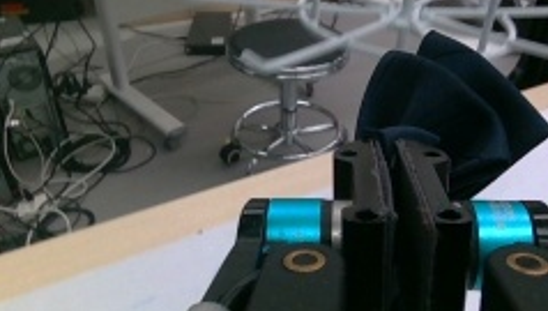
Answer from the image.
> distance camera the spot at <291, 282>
roughly 6.6cm
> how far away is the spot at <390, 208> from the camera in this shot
roughly 8.3cm
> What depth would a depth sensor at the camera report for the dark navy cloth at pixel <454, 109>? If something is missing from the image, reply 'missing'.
roughly 14.4cm
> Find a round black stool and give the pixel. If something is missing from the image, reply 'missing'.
<284, 56>
